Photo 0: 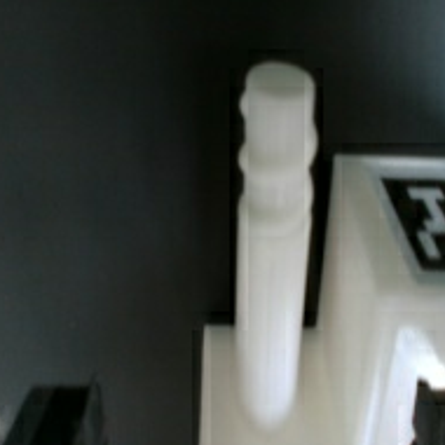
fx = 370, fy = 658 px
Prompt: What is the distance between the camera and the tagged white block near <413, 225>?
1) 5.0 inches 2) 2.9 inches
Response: 2

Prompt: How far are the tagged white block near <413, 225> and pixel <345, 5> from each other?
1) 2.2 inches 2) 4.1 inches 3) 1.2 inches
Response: 3

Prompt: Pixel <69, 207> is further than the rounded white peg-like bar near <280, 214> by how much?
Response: 0.9 inches

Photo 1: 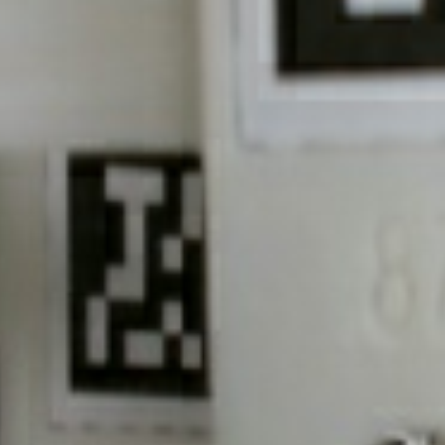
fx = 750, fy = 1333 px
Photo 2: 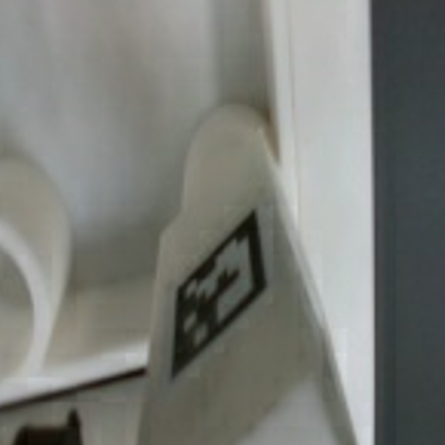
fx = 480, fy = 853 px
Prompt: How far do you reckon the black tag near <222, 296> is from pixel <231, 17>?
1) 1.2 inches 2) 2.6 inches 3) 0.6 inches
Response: 2

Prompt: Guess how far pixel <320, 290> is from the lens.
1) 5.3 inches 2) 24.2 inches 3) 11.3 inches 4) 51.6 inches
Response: 1

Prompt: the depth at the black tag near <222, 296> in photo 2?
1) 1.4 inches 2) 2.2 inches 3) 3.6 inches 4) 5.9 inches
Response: 3

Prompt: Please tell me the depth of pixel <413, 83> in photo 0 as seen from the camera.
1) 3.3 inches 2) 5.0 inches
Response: 1

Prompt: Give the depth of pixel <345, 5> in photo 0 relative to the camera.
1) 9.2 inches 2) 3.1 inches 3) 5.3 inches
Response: 2

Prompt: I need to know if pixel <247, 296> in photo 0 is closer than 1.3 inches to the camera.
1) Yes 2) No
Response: 2

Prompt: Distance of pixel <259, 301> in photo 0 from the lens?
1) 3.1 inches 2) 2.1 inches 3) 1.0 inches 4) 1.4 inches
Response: 1

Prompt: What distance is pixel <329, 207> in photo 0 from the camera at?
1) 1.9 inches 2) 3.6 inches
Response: 2

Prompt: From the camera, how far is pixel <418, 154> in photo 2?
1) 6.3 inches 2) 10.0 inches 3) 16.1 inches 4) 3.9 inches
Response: 1

